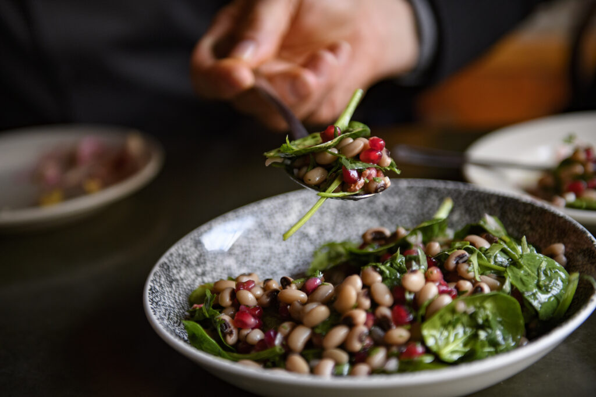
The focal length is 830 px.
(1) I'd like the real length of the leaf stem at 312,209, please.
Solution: Estimated 3.5 centimeters.
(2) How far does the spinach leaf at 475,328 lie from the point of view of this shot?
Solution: The depth is 29.4 centimeters.
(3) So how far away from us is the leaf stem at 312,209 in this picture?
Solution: It's 33.9 centimeters away.
